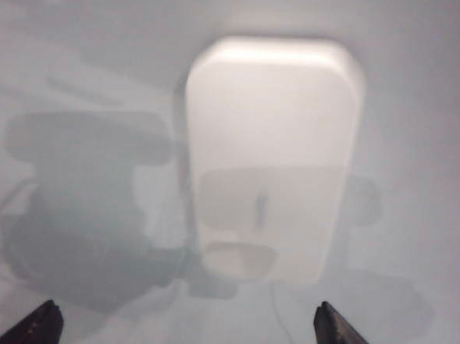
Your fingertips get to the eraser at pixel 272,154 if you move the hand 2.8 centimetres right, 1.3 centimetres up and 6.8 centimetres forward.
